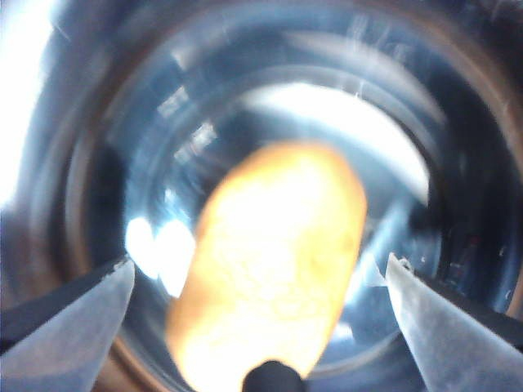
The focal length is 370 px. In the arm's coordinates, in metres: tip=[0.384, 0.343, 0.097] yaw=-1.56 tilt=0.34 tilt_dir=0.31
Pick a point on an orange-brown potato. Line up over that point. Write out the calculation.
Orange-brown potato: at (270, 266)
Going straight down, the gripper lands at: (267, 265)
Error right in the image ≈ 0.003 m
Error up in the image ≈ 0.006 m
Image right, in the arm's axes = (cos(yaw), sin(yaw)) = (cos(-1.56), sin(-1.56)) = (0.011, -1.000)
Image up, in the arm's axes = (-sin(yaw), cos(yaw)) = (1.000, 0.011)
Move = error right × image right + error up × image up = 0.003 × (0.011, -1.000) + 0.006 × (1.000, 0.011) = (0.006, -0.003) m
Target = tip + move = (0.384, 0.343) + (0.006, -0.003) = (0.390, 0.340) m
Distance to move = √(0.006² + (-0.003)²) = 0.007 m
Lined up already (within 0.02 m)? 0.007 < 0.02, so yes
